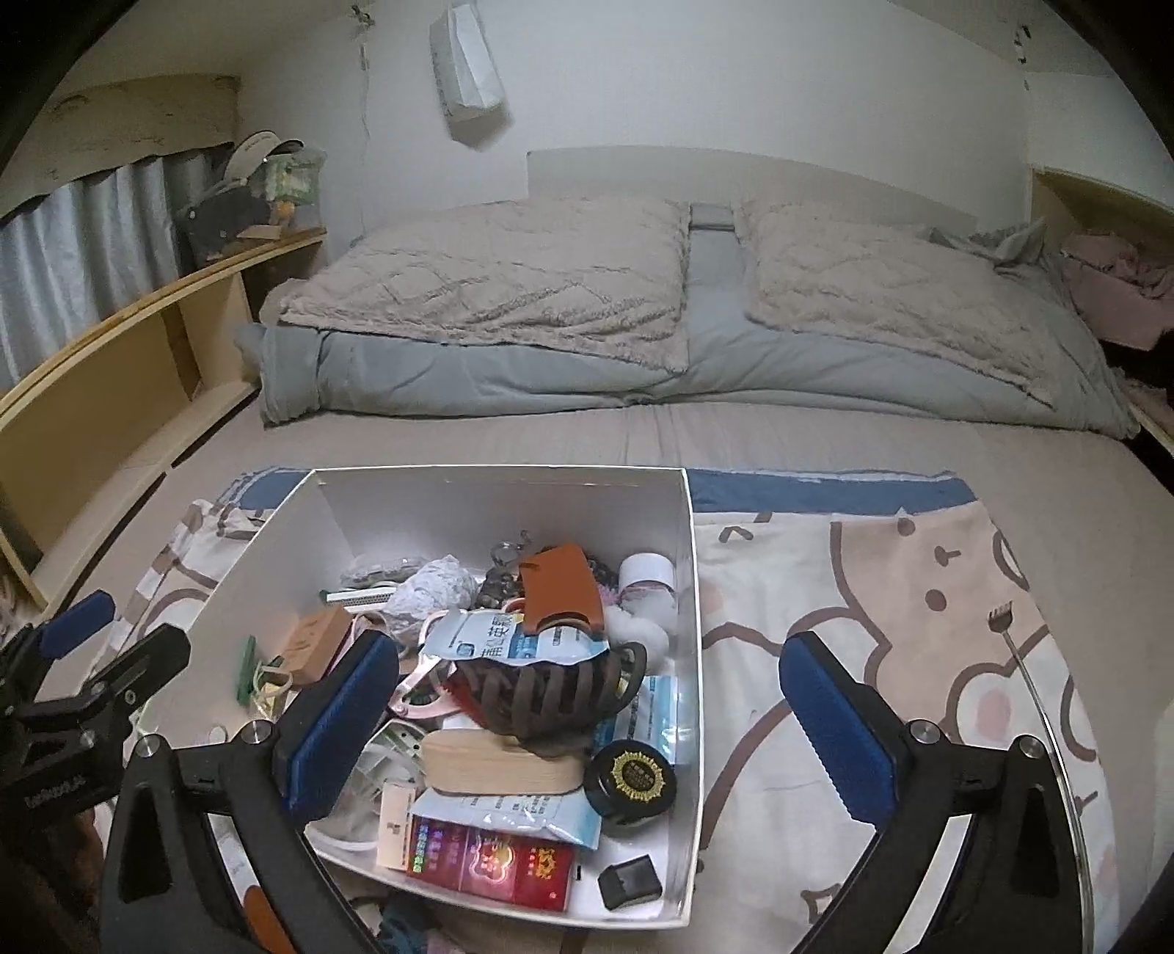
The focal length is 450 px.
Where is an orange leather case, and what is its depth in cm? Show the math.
Pixel: (561, 587)
Edges: (523, 593), (597, 586)
Size in pixels = sqrt((597 - 523)^2 + (593 - 586)^2) = 74 px
Real size ≈ 4.6 cm
Distance from the camera = focal length * real size / size in pixels = 450 * 4.6 / 74 = 28.0 cm
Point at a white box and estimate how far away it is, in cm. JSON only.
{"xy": [498, 507], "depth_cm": 33.5}
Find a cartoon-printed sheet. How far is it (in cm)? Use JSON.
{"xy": [880, 624], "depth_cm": 30.9}
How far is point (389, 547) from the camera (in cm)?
37.7
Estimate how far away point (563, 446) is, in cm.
57.6
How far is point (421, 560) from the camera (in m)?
0.345
